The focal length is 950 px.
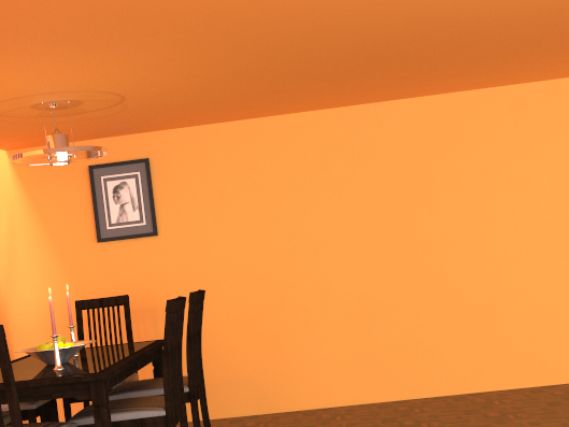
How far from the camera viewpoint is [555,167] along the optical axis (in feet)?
17.9

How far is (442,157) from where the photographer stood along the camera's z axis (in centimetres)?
550

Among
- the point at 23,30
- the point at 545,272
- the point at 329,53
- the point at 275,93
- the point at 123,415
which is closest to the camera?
the point at 23,30

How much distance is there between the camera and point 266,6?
10.2ft

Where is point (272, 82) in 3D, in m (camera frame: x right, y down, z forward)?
(-0.06, -0.61, 4.46)

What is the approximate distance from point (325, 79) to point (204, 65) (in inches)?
33.3

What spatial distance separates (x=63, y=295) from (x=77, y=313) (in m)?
0.75

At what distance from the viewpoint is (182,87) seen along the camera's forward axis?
431 centimetres

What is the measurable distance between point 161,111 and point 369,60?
1205 mm

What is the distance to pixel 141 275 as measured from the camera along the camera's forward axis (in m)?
5.57

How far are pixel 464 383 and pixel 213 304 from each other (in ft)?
4.95

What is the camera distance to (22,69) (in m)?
3.54

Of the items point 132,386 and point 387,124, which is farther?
point 387,124

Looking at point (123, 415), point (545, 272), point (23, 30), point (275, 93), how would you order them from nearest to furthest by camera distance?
point (23, 30), point (123, 415), point (275, 93), point (545, 272)

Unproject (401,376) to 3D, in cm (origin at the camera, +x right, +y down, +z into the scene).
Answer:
(67, 94, 547)

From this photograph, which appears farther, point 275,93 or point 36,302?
point 36,302

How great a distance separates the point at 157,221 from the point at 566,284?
7.76 feet

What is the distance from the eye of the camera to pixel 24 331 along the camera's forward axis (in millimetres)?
5587

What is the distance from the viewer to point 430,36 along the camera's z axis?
3.87 meters

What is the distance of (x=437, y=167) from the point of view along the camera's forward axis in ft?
18.0

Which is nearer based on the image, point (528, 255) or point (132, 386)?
point (132, 386)

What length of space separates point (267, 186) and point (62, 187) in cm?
121

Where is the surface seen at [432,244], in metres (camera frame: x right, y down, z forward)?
(0.85, 0.18, 5.49)
